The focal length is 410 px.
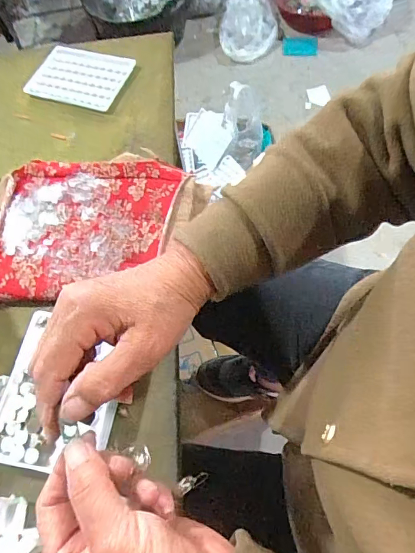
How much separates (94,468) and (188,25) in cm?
173.1

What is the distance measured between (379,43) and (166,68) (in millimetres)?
1371

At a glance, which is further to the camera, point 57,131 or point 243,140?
point 243,140

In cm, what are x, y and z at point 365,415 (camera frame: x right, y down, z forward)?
(9.2, 8.0, 24.0)

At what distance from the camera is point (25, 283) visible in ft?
1.348

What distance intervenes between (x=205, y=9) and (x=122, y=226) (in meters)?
1.545

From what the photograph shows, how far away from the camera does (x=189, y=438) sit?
2.747ft

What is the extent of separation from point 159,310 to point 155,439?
0.166m

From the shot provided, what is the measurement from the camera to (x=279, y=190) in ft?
0.898

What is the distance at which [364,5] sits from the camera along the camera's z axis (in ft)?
4.687

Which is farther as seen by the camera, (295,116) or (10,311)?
(295,116)

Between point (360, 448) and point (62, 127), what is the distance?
48.6 centimetres

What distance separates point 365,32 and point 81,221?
1.521m

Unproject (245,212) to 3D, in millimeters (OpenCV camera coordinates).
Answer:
(25, -42, 274)

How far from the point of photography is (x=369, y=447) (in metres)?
0.221

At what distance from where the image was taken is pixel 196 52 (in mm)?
1649

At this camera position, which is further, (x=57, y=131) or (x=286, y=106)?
(x=286, y=106)

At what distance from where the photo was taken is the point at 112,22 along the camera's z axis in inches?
58.32

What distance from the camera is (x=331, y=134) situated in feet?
0.955

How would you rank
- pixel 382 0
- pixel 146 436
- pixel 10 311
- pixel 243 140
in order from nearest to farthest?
1. pixel 146 436
2. pixel 10 311
3. pixel 243 140
4. pixel 382 0

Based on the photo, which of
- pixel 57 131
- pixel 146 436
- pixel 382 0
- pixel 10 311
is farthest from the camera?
pixel 382 0

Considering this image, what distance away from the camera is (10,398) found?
352mm

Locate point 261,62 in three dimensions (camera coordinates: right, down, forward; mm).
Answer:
(199, -789, 1524)
